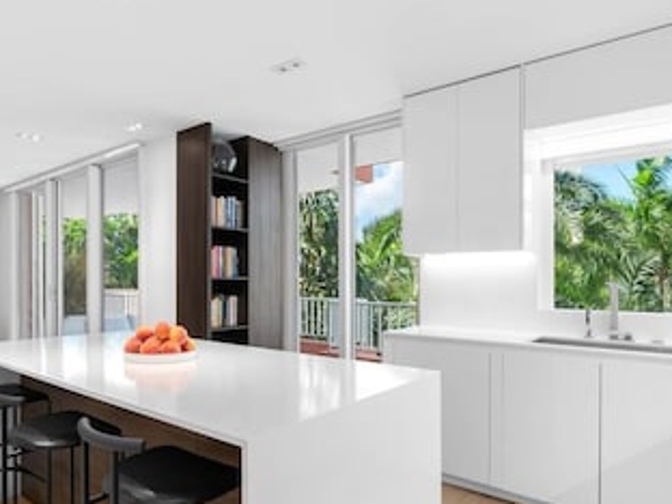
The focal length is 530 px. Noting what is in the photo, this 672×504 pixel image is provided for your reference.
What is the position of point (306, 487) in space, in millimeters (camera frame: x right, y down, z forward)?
(-82, 594, 1298)

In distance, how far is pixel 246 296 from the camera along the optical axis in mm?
4456

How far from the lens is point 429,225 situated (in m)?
3.48

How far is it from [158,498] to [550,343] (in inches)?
90.0

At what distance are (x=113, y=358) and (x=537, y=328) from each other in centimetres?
248

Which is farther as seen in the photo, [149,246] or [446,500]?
[149,246]

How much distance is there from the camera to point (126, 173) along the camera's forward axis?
17.6 ft

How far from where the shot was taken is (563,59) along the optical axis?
3.03 m

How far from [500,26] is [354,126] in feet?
5.63

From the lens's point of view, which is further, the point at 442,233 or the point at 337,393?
the point at 442,233

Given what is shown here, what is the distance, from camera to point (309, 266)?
4861 mm

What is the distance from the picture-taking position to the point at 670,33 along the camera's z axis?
275 cm

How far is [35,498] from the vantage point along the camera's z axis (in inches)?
106

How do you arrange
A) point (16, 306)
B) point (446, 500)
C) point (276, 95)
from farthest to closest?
point (16, 306)
point (276, 95)
point (446, 500)

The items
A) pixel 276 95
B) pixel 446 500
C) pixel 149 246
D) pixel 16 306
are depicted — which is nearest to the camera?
pixel 446 500

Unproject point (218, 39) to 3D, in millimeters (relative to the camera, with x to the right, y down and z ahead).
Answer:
(-631, -1095, 2746)

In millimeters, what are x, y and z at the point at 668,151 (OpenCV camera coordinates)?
(1796, -539, 3202)

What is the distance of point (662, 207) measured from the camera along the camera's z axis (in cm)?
323

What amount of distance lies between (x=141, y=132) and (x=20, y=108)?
97cm

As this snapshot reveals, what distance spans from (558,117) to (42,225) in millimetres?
6147

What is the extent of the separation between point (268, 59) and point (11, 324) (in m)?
6.01

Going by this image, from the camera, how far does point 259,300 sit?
444cm

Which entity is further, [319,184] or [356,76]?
[319,184]
